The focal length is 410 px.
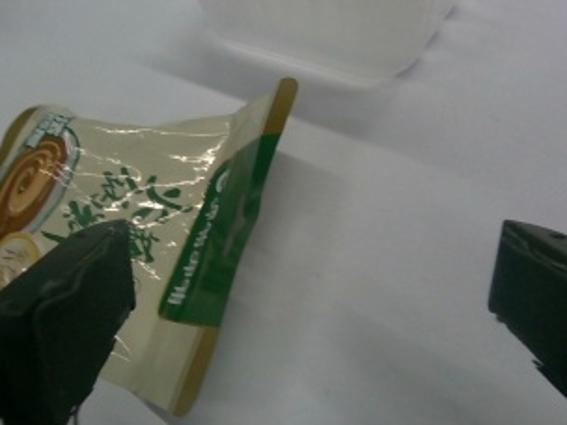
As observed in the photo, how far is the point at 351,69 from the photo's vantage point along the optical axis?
0.693 ft

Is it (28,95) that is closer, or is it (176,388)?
(176,388)

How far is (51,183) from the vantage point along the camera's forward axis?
0.187 metres

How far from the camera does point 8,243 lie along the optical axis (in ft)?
0.586

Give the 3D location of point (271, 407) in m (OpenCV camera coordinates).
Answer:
(-0.004, 0.067, 0.139)

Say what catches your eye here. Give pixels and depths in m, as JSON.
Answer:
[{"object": "sheet", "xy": [375, 263], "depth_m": 0.160}]

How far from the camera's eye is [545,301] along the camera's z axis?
77mm

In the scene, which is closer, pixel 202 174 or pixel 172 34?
pixel 202 174

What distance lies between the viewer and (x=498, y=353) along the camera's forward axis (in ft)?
0.449

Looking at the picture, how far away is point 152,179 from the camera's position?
18.9 centimetres

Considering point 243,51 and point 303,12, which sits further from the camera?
point 243,51

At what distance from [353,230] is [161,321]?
0.279 feet

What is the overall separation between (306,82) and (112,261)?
0.549 feet

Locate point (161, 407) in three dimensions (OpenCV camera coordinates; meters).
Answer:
(-0.044, 0.070, 0.144)

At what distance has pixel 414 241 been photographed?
0.163 m

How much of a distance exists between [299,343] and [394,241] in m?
0.056

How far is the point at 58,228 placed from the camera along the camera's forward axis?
17.8 cm

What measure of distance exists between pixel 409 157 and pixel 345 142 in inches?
1.19
